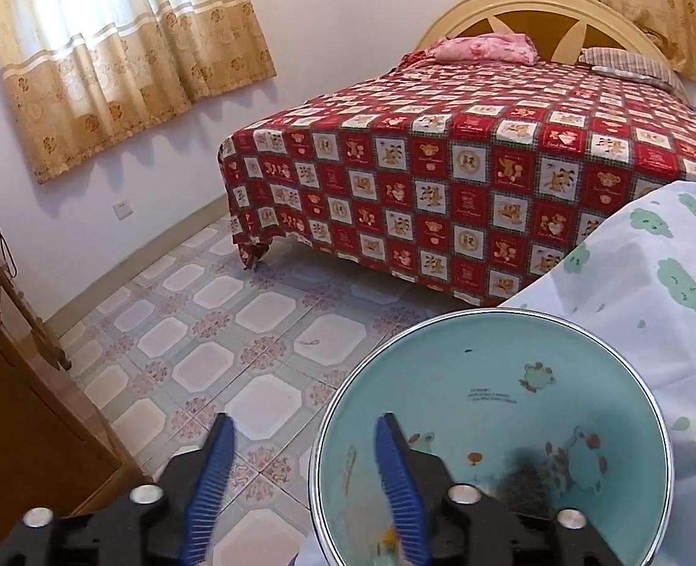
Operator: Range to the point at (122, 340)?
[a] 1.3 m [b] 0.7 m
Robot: [a]
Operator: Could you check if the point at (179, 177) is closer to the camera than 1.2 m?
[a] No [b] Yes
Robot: [a]
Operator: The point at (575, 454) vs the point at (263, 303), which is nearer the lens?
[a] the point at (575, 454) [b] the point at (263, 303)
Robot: [a]
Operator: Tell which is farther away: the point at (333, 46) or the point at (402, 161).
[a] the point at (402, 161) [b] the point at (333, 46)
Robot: [b]
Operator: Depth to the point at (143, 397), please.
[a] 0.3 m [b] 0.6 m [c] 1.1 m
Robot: [c]
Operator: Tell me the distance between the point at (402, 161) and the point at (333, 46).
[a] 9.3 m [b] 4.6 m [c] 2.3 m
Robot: [c]
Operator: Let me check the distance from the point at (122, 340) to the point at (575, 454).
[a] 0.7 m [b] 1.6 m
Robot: [b]
